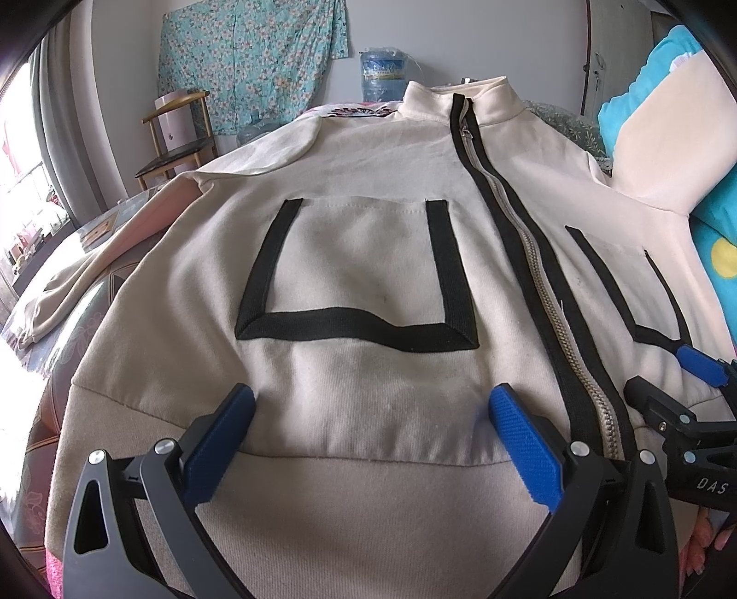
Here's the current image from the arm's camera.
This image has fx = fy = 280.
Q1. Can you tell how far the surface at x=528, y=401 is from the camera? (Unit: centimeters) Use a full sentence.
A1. The estimated depth of the surface at x=528, y=401 from the camera is 10.3 centimeters.

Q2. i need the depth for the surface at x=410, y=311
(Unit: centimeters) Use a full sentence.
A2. The range from the camera to the surface at x=410, y=311 is 13.4 centimeters.

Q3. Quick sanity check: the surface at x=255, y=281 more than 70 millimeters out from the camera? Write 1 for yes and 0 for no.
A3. 1

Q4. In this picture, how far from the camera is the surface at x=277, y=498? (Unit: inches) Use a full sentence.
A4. The z-distance from the camera to the surface at x=277, y=498 is 3.3 inches.

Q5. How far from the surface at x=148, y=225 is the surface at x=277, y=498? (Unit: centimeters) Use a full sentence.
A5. The direct distance between the surface at x=277, y=498 and the surface at x=148, y=225 works out to 22.9 centimeters.

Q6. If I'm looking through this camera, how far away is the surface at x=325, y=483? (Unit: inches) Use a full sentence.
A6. From the lens, the surface at x=325, y=483 is about 3.5 inches away.

